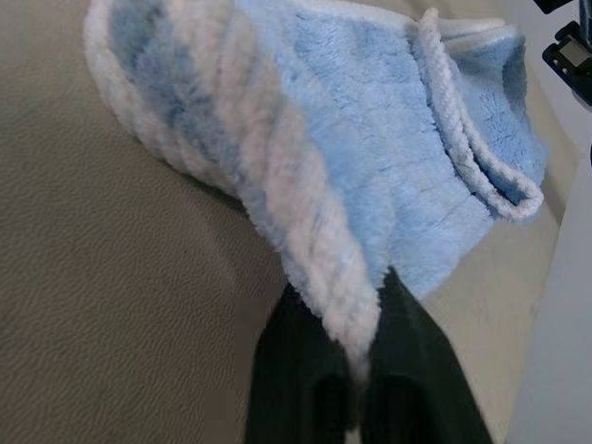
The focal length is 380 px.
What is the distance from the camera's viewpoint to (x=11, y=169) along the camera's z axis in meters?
0.075

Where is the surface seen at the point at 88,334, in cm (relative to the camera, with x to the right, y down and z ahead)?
(-4.3, 2.3, 7.7)

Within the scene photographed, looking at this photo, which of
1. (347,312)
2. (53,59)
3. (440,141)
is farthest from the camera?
(440,141)

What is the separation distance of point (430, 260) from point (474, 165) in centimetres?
5.0

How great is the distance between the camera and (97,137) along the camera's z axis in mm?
85

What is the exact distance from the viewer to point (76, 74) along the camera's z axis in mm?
85

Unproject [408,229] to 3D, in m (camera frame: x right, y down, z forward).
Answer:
(0.033, 0.002, 0.111)

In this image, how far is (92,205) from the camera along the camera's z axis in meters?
0.083

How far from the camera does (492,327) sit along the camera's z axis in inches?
7.75

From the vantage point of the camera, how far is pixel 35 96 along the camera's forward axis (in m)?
0.080

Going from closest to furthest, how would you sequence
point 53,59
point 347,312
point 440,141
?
1. point 347,312
2. point 53,59
3. point 440,141

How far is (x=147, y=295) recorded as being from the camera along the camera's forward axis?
8.5 centimetres

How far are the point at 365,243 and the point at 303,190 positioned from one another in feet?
0.049

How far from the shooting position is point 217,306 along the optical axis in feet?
0.310

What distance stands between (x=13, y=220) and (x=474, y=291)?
196 mm

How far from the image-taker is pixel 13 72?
0.260ft

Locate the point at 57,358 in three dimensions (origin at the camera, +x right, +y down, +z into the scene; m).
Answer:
(-0.046, 0.027, 0.073)

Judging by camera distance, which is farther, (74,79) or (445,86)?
(445,86)

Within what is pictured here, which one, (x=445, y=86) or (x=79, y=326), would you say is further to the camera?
(x=445, y=86)

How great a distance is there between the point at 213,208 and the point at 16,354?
5.2 centimetres

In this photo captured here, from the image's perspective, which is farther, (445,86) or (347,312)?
(445,86)

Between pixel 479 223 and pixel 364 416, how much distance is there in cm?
9.8

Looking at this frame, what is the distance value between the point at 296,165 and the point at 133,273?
0.047 meters
